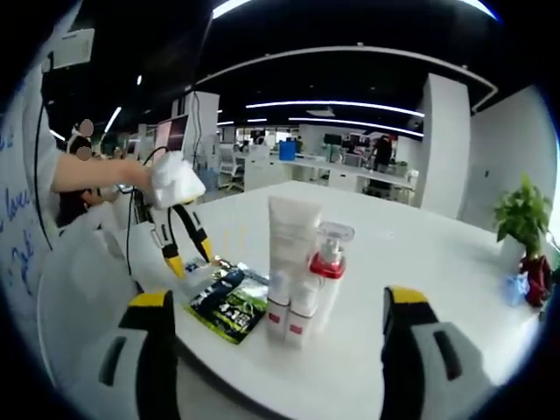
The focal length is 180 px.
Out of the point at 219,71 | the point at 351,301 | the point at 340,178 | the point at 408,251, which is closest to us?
the point at 351,301

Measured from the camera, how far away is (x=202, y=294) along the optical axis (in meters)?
0.273

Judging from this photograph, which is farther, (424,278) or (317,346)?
(424,278)

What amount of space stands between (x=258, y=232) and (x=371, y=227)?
15.80 inches

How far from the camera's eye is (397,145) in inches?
164.33

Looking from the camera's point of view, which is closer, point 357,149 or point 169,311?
point 169,311

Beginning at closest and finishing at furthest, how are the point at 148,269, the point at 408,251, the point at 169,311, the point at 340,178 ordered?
the point at 169,311 → the point at 148,269 → the point at 408,251 → the point at 340,178

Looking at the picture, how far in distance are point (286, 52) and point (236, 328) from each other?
133.89 inches

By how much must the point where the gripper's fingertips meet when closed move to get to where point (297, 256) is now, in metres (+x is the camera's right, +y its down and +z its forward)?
(0.010, -0.003, 0.069)

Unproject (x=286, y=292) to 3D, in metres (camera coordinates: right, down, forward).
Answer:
(0.008, 0.087, 0.178)

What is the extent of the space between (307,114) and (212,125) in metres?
2.756

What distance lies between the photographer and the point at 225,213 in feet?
2.129

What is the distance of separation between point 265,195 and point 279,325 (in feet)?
2.415

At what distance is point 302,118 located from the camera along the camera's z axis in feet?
16.151

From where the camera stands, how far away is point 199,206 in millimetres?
696

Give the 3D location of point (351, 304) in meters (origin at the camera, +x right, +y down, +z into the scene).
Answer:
(0.126, 0.166, 0.271)

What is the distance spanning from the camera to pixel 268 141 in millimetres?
5019

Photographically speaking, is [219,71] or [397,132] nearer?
[219,71]

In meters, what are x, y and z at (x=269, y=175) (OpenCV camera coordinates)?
(-0.143, -0.560, 3.001)

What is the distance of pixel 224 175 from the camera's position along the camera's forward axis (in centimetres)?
353.6

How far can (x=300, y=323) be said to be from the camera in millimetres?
173

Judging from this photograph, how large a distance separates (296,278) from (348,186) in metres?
2.381

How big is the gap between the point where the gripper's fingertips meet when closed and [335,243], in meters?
0.072

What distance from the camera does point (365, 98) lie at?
11.555ft

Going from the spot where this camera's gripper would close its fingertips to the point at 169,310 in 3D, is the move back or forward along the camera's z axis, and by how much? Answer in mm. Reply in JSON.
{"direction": "back", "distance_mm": 54}

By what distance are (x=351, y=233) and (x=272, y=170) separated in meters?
2.867

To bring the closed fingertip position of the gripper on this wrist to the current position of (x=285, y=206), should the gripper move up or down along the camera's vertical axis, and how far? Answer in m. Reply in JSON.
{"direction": "up", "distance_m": 0.059}
